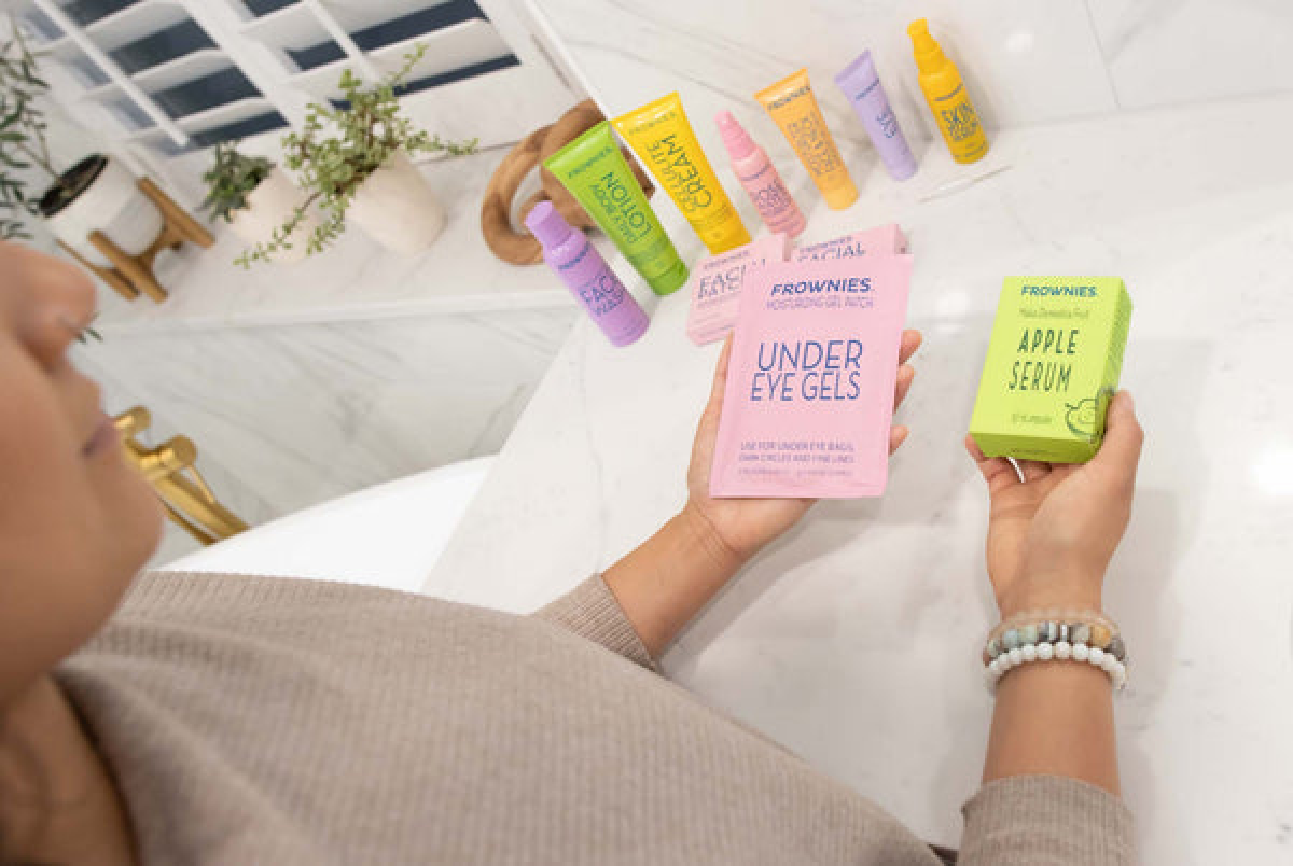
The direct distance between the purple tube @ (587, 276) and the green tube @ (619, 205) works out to 6.6 cm.
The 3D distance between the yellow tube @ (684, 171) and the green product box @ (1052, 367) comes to 38.5 cm.
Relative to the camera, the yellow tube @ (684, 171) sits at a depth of 111.2 cm.
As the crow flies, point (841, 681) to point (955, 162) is 46.1 cm.
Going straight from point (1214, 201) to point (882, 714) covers 43.6 cm.
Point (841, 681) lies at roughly 89.5 cm from the camera.
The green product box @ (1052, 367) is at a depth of 86.1 cm.
